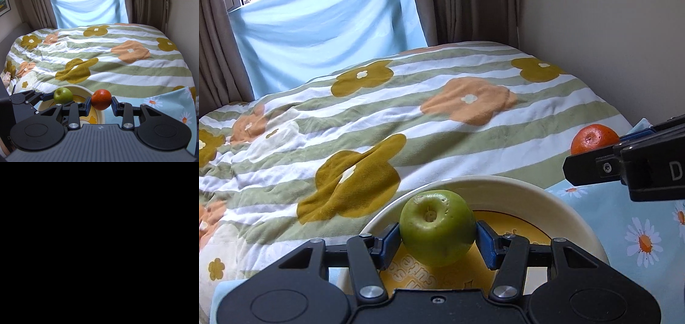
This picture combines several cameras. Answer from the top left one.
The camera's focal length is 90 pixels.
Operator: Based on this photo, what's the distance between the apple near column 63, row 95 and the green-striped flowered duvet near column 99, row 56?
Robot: 49.2 centimetres
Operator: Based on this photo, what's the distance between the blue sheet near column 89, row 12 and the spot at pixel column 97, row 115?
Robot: 138.8 centimetres
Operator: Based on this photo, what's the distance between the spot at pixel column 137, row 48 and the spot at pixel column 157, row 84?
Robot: 33.1 centimetres
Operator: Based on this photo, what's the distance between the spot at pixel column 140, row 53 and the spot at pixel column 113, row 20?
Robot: 90.6 centimetres
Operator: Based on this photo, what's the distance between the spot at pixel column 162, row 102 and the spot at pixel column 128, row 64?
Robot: 36.6 centimetres
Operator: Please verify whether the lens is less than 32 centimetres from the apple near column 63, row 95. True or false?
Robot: true
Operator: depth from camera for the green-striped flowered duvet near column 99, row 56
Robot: 64.8 centimetres
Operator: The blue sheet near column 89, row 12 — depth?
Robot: 112.7 centimetres
